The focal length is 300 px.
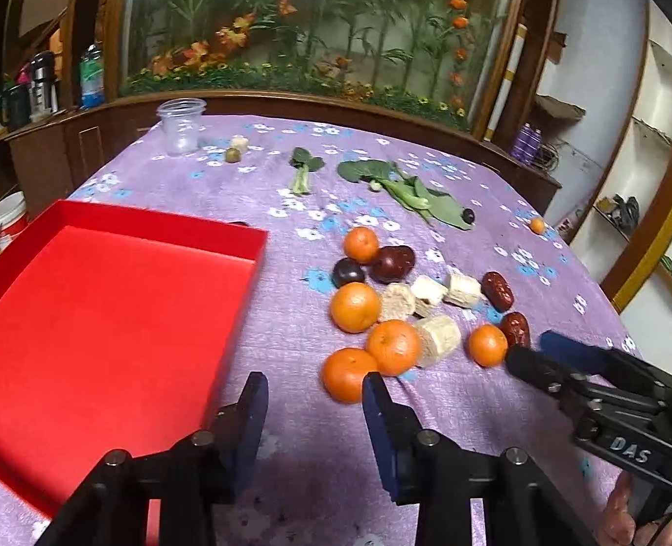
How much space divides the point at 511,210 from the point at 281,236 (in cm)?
50.3

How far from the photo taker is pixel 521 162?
4.358 feet

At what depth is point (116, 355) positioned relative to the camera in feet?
0.506

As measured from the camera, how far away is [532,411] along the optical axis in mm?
191

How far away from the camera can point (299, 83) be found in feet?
3.785

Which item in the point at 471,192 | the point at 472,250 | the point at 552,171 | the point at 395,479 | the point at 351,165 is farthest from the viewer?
the point at 552,171

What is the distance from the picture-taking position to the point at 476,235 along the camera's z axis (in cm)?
39.8

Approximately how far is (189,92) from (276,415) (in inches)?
53.19

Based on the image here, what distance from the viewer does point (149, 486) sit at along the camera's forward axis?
55 millimetres

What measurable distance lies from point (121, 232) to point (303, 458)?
0.248 meters

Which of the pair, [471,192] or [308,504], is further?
[471,192]

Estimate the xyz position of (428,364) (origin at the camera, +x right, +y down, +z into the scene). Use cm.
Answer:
(6.4, 6.2, 19.4)

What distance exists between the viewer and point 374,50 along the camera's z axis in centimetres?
110.9

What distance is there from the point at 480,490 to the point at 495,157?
1.668 meters

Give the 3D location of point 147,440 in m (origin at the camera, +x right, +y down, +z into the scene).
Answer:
(-0.102, 0.090, 0.121)

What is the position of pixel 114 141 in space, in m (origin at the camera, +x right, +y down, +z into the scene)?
(-1.030, -0.663, 1.047)

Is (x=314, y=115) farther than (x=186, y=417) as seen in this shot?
Yes

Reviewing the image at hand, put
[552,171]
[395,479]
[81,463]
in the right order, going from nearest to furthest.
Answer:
[395,479], [81,463], [552,171]

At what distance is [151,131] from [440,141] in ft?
4.216

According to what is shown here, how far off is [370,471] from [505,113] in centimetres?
186.5

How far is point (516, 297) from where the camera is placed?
30.6cm

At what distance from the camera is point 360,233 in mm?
267

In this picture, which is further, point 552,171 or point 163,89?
point 552,171
